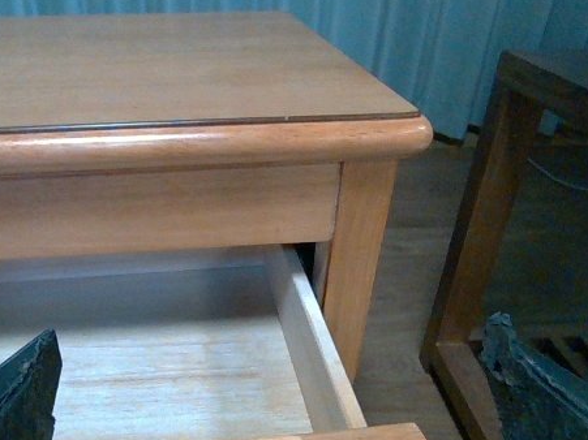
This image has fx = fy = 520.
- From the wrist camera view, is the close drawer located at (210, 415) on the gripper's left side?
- Yes.
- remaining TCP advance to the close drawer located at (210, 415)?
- Around 177 mm forward.
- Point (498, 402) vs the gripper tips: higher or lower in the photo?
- In the photo, point (498, 402) appears lower than the gripper tips.
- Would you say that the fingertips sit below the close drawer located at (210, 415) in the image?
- No.
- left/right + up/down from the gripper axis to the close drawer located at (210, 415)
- Go 16 mm left and 233 mm down.
